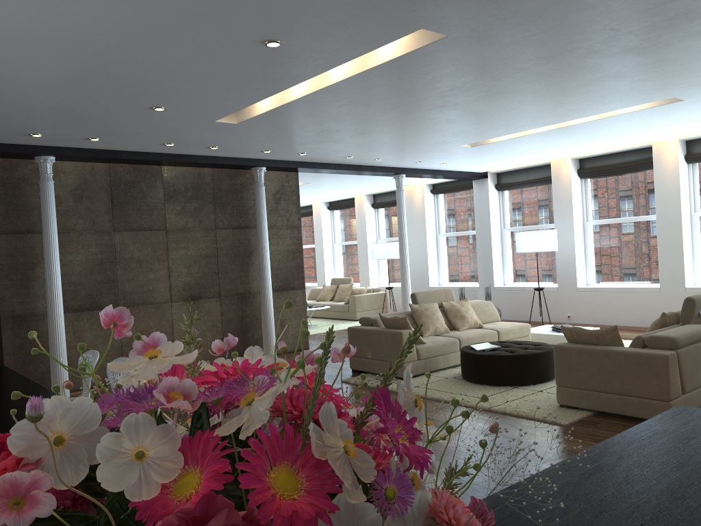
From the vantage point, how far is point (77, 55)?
4.19 metres

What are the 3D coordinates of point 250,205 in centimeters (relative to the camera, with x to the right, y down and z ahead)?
(-154, -88, 929)

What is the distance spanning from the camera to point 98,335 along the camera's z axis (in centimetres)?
783

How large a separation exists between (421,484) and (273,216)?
9143 mm

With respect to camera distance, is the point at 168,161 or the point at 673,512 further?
the point at 168,161

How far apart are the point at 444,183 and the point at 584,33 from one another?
9269 millimetres

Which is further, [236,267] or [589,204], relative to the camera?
[589,204]

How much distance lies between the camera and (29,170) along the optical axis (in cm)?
737

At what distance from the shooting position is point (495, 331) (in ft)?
26.9

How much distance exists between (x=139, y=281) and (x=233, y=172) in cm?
216

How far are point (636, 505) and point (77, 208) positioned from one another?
7.68m

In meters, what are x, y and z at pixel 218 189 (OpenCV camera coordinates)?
(-1.95, -1.09, 8.96)

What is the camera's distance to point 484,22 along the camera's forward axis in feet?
13.2

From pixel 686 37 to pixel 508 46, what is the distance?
4.46ft

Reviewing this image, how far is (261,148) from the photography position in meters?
8.08

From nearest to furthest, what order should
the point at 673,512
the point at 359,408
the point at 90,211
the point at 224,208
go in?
the point at 359,408 < the point at 673,512 < the point at 90,211 < the point at 224,208

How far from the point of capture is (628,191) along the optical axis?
10.5 m

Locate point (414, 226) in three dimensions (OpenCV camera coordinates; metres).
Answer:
(1.48, -0.85, 14.01)

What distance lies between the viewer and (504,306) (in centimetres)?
1220

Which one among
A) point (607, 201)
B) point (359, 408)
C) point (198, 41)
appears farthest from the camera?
point (607, 201)

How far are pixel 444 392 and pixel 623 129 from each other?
4.65 m

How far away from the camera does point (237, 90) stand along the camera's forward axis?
207 inches

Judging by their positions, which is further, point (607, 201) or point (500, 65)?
point (607, 201)
